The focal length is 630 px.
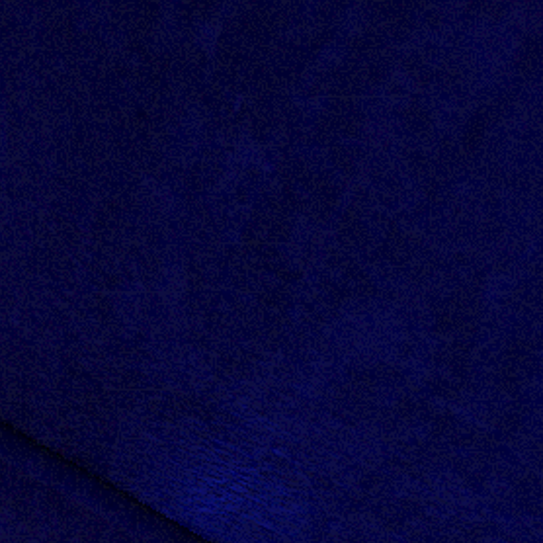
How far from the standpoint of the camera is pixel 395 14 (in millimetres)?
808

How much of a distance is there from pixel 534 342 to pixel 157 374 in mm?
833

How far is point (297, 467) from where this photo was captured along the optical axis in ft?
4.74

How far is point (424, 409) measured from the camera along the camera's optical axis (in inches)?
45.8

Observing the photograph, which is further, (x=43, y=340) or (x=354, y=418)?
(x=43, y=340)

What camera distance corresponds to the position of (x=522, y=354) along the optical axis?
101 centimetres

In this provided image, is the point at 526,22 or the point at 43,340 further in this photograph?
the point at 43,340

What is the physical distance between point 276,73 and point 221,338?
21.9 inches

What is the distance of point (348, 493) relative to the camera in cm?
143

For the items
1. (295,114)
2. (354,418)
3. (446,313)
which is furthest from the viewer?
(354,418)

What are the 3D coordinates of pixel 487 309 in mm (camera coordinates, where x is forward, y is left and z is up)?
(985, -341, -67)

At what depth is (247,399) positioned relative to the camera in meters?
1.36

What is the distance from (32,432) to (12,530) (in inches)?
17.1

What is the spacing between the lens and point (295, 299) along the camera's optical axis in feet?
3.72

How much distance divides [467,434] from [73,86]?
918 mm

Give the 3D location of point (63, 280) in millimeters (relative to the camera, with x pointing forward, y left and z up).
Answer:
(1370, 447, -30)

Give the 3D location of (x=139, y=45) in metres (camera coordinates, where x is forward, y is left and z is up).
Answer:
(0.97, 0.19, 0.31)

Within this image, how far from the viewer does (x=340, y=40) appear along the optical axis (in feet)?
2.79

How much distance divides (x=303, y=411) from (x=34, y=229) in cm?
67

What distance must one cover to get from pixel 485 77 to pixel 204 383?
867 mm

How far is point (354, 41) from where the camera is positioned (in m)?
0.85

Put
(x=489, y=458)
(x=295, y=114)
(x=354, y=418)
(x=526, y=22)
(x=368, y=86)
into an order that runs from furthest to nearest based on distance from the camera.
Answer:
(x=354, y=418) → (x=489, y=458) → (x=295, y=114) → (x=368, y=86) → (x=526, y=22)
